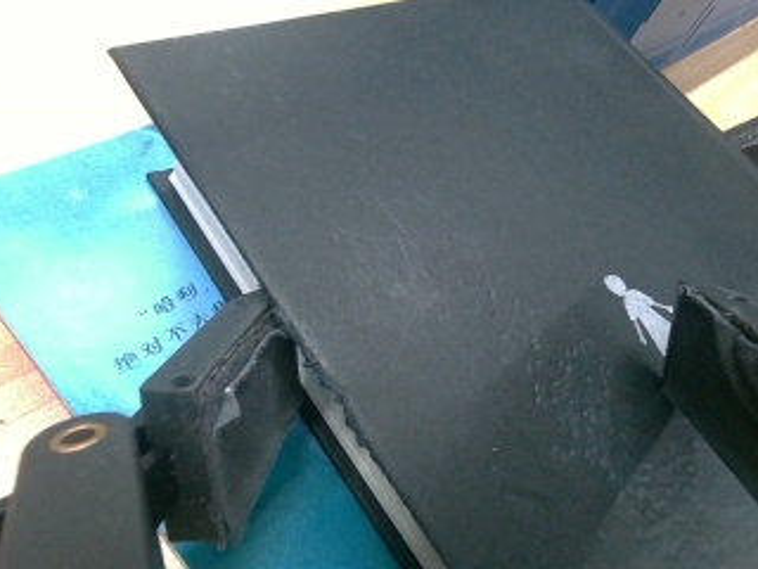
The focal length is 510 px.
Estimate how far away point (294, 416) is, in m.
0.089
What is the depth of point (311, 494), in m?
0.093
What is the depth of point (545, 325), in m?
0.093
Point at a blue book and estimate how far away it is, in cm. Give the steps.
Pixel: (69, 295)
Edge pixels: (1, 315), (191, 249)
Span in pixels = √((191 − 1)² + (315 − 249)²) = 201 px
Actual span ≈ 4.0 cm
Distance = focal length × actual span / span in pixels = 510 × 4.0 / 201 = 10.1 cm
